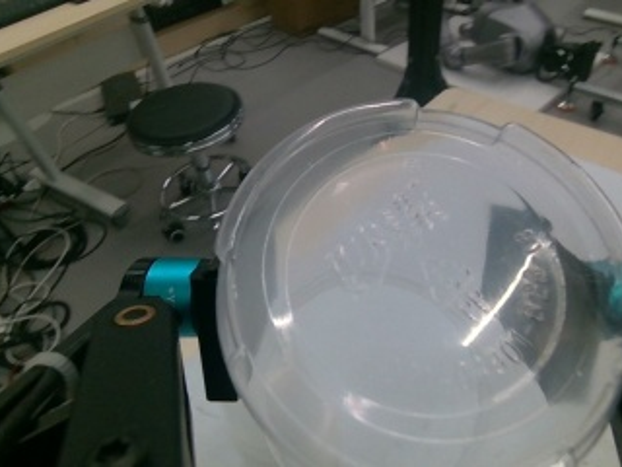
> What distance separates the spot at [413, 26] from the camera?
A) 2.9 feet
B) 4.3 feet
B)
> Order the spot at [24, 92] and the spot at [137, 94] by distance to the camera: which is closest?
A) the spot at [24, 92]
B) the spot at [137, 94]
A)
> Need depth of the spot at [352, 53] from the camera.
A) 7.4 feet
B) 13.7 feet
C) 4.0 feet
A)
